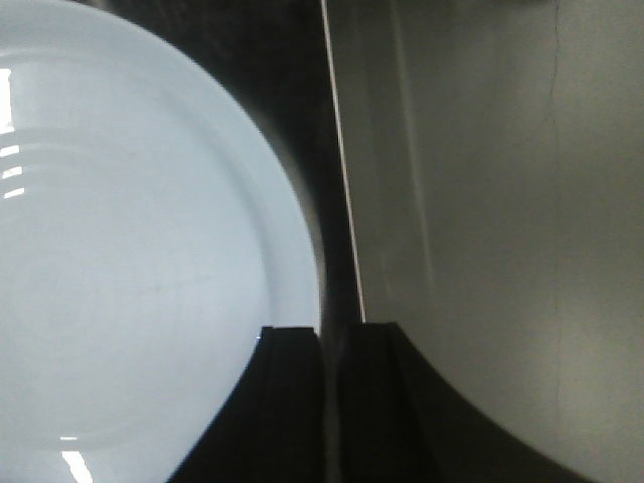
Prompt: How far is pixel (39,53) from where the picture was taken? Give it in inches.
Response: 6.8 in

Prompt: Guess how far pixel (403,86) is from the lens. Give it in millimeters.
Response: 887 mm

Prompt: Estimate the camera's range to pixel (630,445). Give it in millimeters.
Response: 931 mm

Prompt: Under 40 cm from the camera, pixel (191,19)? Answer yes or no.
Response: yes

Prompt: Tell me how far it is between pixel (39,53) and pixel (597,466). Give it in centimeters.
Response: 112.8 cm

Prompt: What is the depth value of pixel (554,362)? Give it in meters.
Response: 0.906 m

